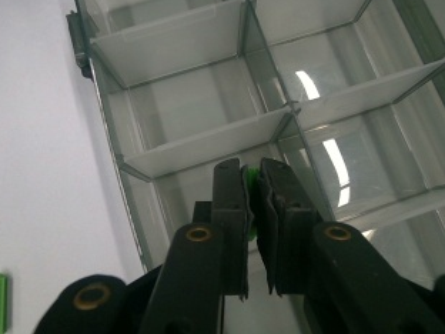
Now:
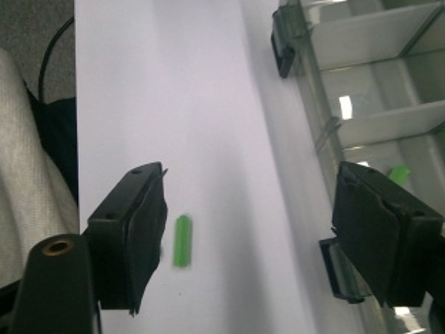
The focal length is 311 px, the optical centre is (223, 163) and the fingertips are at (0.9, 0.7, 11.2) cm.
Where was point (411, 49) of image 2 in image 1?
[246, 46]
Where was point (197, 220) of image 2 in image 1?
[18, 275]
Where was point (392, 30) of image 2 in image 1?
[210, 30]
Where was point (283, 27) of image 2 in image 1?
[72, 42]
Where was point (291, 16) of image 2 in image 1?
[76, 28]
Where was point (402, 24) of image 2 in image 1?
[217, 23]
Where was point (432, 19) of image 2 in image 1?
[245, 15]
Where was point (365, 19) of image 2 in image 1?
[160, 24]
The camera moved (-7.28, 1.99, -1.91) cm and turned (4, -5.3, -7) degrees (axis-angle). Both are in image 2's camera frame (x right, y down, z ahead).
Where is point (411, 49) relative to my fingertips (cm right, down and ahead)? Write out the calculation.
In image 1: (246, 46)
Lens distortion: small
Corrected for the turn = (246, 46) rotated by (-4, 5.3, 7) degrees = (287, 74)
Disparity in x = 287 − 411 = -124 px
Pixels from centre = 287 − 223 = 64 px
Depth = (focal length × move right − pixels from centre × move ahead) ÷ disparity = (311 × (-7.28) − 64 × (-1.91)) ÷ (-124) = (-2264.08 − (-122.24)) ÷ (-124) = -2141.84 ÷ (-124) = 17.3 cm
Right of the camera ≈ 10.6 cm
Down from the camera ≈ -6.4 cm
From the fingertips = (right, down, depth) − fingertips = (10.6, -6.4, 17.3) − (0.9, 0.7, 11.2) = (9.7, -7.1, 6.1) cm
Between the fingers? no
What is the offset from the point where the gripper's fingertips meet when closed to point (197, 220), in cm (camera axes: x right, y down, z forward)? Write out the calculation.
In image 1: (18, 275)
Lens distortion: small
Corrected for the turn = (18, 275) rotated by (-4, 5.3, 7) degrees = (40, 269)
Disparity in x = 40 − 197 = -157 px
Pixels from centre = 40 − 223 = -183 px
Depth = (focal length × move right − pixels from centre × move ahead) ÷ disparity = (311 × (-7.28) − (-183) × (-1.91)) ÷ (-157) = (-2264.08 − 349.53) ÷ (-157) = -2613.61 ÷ (-157) = 16.6 cm
Right of the camera = (x − centre x) × depth ÷ focal length = (197 − 223) × 16.6 ÷ 311 = -1.4 cm
Down from the camera = (y − centre y) × depth ÷ focal length = (220 − 163) × 16.6 ÷ 311 = 3.0 cm
From the fingertips = (right, down, depth) − fingertips = (-1.4, 3.0, 16.6) − (0.9, 0.7, 11.2) = (-2.3, 2.3, 5.4) cm
Between the fingers? no
